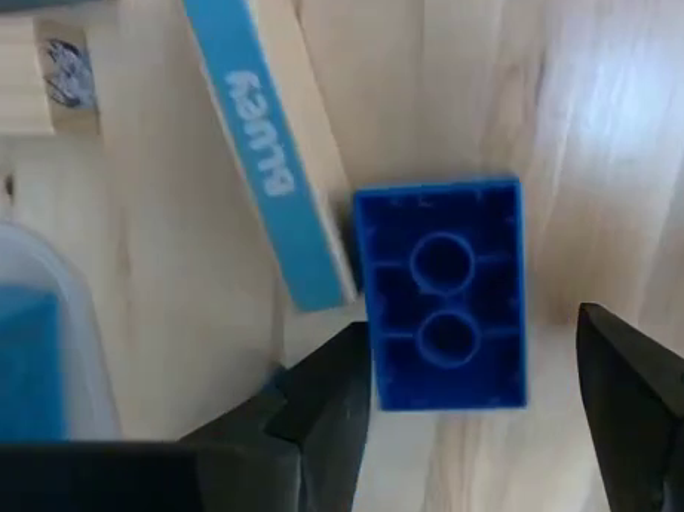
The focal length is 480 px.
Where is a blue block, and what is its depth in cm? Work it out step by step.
Pixel: (441, 229)
Edges: (437, 184), (444, 408)
Apparent size = √((444 − 437)² + (408 − 184)²) = 224 px
True size ≈ 4.8 cm
Depth = focal length × true size ÷ apparent size = 480 × 4.8 ÷ 224 = 10.3 cm
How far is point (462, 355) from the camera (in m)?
0.101
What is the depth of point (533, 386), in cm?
12.5
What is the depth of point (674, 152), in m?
0.106
